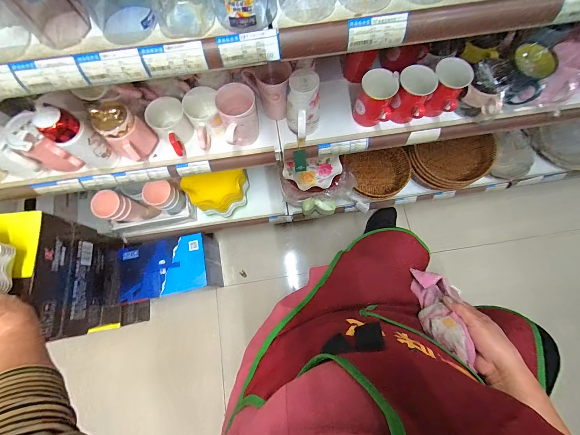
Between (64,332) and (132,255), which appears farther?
(132,255)

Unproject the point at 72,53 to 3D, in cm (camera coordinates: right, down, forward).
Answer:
(-28.2, -21.2, 33.9)

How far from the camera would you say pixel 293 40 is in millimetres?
355

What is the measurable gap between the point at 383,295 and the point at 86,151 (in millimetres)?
667

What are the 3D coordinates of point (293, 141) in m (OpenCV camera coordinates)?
(0.007, -0.182, 0.628)

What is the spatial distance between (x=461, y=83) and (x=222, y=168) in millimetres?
563

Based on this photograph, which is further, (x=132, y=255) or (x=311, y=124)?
(x=132, y=255)

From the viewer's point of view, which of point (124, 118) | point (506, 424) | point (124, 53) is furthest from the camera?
point (124, 118)

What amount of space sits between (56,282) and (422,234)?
1617 millimetres

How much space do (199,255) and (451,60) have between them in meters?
0.83

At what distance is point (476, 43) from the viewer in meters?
0.60

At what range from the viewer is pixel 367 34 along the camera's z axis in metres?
0.35

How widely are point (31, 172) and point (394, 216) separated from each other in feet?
3.67

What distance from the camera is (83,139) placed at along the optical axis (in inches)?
20.88

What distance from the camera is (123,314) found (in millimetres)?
841

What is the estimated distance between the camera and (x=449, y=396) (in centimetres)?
25.1

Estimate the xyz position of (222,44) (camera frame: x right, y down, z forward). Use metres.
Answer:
(-0.088, -0.225, 0.340)

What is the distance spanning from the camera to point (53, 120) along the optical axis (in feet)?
1.62

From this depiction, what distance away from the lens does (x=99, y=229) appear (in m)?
1.00

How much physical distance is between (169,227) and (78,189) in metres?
0.28

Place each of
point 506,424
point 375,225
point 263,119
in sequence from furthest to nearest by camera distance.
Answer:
point 375,225, point 263,119, point 506,424

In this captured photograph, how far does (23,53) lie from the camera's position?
347 millimetres

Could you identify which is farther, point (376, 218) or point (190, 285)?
point (376, 218)
